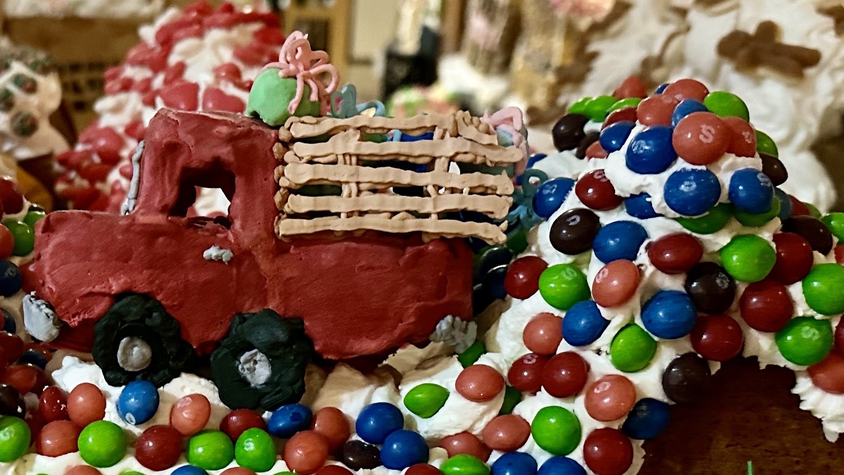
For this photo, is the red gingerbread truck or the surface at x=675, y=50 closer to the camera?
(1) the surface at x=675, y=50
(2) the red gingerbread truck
(2) the red gingerbread truck
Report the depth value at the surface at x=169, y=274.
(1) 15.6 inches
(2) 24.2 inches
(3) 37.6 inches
(1) 15.6 inches
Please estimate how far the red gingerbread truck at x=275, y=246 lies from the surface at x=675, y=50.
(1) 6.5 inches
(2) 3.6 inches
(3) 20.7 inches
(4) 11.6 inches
(4) 11.6 inches
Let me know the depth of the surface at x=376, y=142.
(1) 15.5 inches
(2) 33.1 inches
(1) 15.5 inches
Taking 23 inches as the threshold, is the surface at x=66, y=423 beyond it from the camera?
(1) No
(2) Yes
(1) No
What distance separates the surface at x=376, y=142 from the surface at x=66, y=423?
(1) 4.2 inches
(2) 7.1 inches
(1) 4.2 inches
